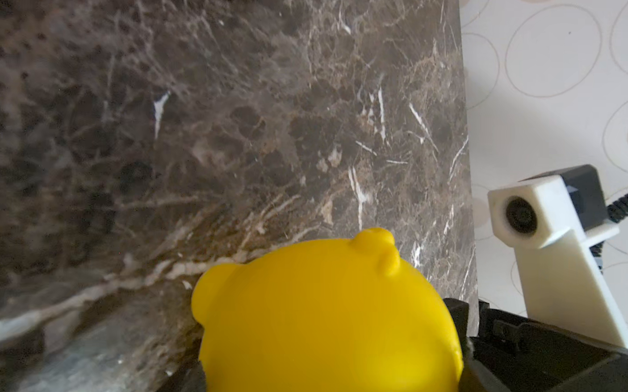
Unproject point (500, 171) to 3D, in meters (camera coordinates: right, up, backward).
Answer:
(0.307, 0.037, -0.477)

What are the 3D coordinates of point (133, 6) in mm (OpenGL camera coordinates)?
(-66, 64, -116)

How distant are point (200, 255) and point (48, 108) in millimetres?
70

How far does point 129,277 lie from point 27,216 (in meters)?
0.04

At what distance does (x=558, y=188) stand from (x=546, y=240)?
0.02 metres

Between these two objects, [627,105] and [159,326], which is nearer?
[159,326]

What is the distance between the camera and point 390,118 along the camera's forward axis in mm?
258

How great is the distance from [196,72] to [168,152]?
3.5 cm

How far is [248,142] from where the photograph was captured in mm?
153

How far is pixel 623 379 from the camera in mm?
96

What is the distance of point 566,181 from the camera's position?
0.454 feet

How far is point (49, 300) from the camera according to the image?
99 mm

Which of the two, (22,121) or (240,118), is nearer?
(22,121)

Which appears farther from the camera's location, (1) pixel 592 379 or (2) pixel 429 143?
(2) pixel 429 143

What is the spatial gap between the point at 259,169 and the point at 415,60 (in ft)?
0.71

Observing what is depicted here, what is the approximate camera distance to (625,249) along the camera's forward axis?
406 millimetres

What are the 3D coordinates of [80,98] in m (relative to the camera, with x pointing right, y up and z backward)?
(-0.077, 0.030, -0.105)

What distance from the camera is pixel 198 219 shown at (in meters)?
0.14

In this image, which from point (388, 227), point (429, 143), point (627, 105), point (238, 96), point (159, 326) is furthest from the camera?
point (627, 105)

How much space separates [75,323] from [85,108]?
6.7 cm

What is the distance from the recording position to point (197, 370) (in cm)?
9.0

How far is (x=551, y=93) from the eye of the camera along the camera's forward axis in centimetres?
40.4

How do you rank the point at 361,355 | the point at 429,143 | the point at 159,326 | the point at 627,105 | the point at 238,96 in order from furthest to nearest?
the point at 627,105 > the point at 429,143 > the point at 238,96 > the point at 159,326 > the point at 361,355
